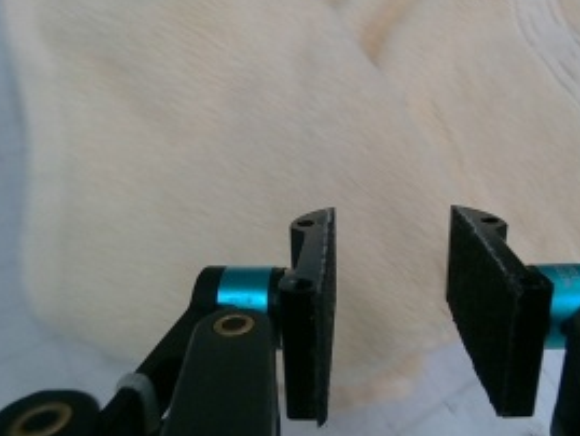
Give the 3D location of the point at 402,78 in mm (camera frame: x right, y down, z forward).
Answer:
(68, -84, 279)

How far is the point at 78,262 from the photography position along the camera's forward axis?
20.6cm

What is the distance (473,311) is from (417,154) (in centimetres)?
14.2

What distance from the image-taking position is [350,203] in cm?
21.5

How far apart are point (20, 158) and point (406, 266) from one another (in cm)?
18.9

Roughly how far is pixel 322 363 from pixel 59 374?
14.0 centimetres

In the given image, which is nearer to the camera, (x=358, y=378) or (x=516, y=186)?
(x=358, y=378)

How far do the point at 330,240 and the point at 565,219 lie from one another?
0.180 meters

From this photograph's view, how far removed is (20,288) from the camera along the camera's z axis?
202mm

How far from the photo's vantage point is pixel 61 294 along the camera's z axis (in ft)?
0.656

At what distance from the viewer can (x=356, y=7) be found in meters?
0.300

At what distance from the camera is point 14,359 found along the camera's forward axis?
0.610 ft

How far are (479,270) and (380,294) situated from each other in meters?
0.114

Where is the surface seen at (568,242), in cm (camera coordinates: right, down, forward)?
(14.0, 1.2, 22.0)

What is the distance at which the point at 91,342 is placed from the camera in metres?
0.190

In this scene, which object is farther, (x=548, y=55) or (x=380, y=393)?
(x=548, y=55)

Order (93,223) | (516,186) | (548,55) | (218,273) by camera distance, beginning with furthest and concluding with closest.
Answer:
(548,55), (516,186), (93,223), (218,273)

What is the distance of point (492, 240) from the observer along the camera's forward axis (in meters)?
0.089

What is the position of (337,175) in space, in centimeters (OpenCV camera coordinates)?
(2.3, -2.0, 21.8)

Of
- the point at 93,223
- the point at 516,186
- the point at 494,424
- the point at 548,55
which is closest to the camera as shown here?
the point at 494,424

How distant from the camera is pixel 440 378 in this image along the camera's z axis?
18.4 cm

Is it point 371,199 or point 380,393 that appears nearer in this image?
point 380,393

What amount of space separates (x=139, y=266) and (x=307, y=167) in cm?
8.5
